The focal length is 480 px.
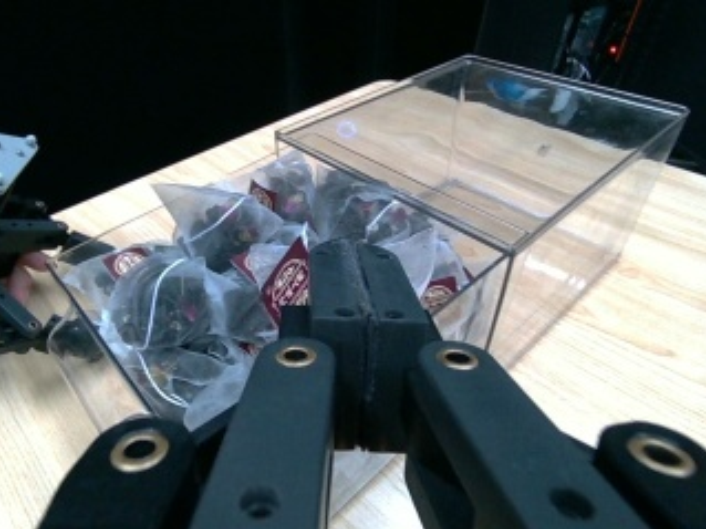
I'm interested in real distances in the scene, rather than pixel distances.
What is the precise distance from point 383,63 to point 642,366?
50.68 inches

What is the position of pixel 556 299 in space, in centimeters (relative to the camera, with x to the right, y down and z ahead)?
(11.8, 2.1, 29.2)

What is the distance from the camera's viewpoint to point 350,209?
0.234 meters

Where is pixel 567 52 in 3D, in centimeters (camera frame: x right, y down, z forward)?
(69.9, -69.8, 164.3)

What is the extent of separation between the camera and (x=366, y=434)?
0.085 m

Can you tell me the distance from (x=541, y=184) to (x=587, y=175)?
38 millimetres

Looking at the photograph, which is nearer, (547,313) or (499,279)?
(499,279)

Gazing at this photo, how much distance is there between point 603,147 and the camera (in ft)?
1.103

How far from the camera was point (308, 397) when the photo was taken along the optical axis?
65 mm

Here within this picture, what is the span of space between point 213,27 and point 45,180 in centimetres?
58.0

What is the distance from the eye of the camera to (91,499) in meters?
0.048

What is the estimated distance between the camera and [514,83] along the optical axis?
1.176 feet

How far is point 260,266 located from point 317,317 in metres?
0.122

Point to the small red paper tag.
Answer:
(288,284)

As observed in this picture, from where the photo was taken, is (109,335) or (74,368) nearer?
(109,335)

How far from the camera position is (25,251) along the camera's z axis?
291mm

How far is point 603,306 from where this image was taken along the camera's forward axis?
330 mm

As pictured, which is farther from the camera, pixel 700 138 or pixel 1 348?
pixel 700 138
